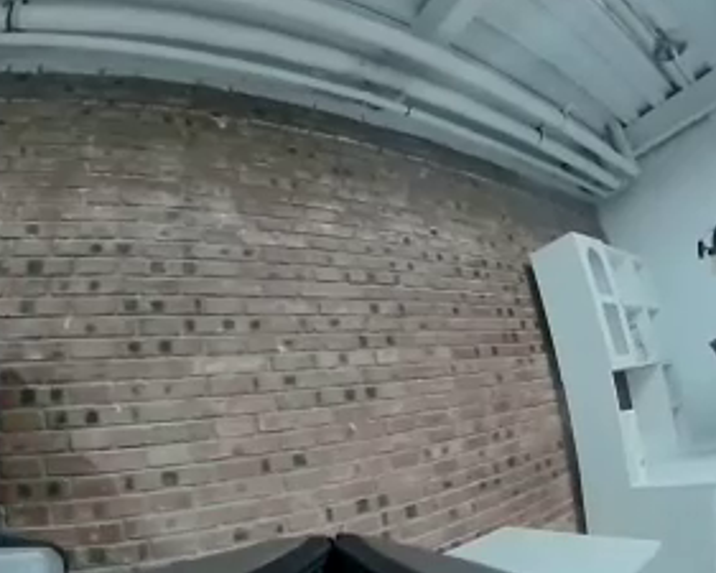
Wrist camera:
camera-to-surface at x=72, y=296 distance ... 88.0 centimeters
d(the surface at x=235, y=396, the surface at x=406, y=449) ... 58.5 centimeters
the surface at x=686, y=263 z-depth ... 212.4 centimeters
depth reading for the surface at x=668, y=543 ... 107.4 centimeters
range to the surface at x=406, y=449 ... 118.2 centimeters
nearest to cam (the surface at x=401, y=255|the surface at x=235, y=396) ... The surface at x=235, y=396
